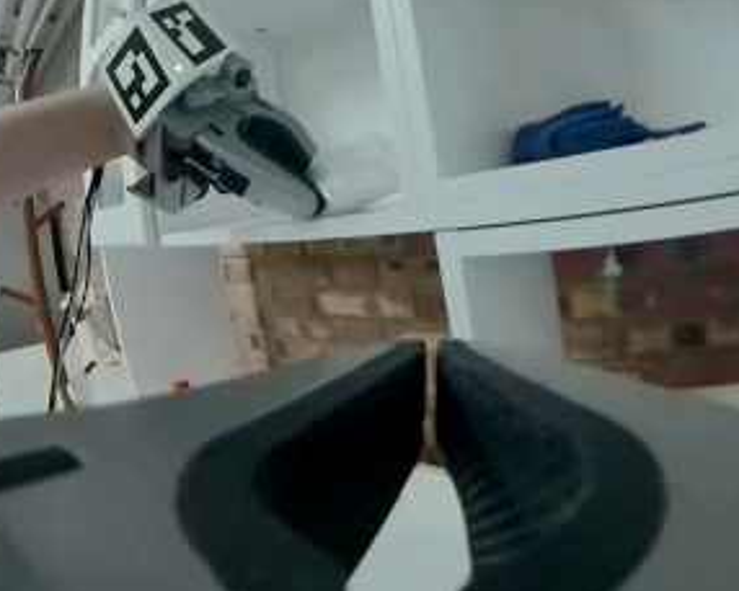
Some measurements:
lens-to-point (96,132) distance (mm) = 264
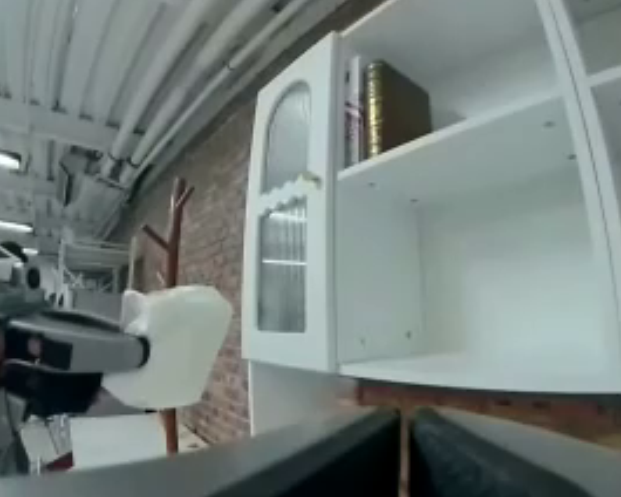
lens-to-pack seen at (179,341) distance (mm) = 279
